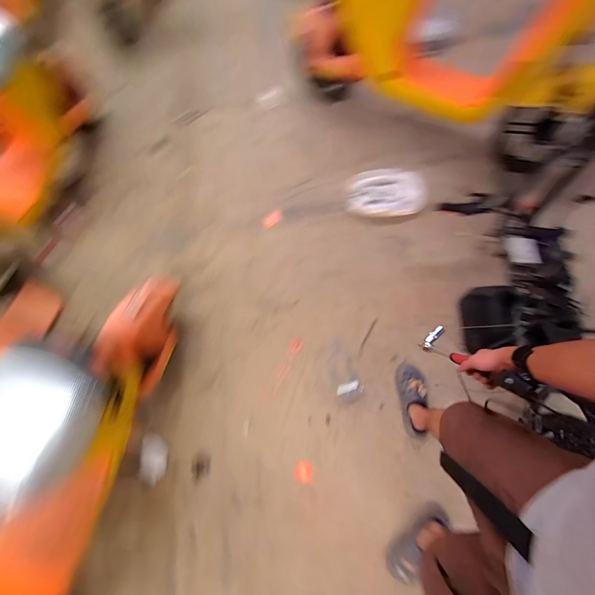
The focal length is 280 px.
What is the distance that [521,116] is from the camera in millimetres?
1314

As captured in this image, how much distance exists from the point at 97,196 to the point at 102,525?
6.739ft

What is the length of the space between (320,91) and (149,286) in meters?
1.50

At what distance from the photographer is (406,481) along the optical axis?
1058mm

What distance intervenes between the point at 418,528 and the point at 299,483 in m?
0.44

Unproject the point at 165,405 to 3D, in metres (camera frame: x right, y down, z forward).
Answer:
(-0.539, 0.444, 1.159)

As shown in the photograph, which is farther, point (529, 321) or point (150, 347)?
point (150, 347)

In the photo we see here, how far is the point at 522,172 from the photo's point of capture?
149.8 cm

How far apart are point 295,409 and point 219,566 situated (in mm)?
618

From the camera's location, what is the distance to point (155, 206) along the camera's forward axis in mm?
1898

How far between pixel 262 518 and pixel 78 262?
174.1 cm

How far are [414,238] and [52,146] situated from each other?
2301mm

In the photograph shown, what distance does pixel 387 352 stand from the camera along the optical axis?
1254mm

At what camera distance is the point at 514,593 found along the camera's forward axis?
1.207 feet

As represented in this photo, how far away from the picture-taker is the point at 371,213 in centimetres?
144.7

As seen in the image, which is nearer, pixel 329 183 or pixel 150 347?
pixel 150 347

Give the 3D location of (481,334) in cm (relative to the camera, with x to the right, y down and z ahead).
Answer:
(68.8, 14.0, 106.0)

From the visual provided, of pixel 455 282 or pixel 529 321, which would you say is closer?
pixel 529 321

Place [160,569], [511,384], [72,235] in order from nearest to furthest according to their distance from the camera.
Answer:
[511,384], [160,569], [72,235]

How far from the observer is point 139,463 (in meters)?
1.15

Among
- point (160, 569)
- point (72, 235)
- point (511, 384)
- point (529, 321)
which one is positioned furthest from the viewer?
point (72, 235)

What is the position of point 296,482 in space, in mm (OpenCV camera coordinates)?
(-2, 736, 1128)

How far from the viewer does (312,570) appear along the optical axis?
3.353ft
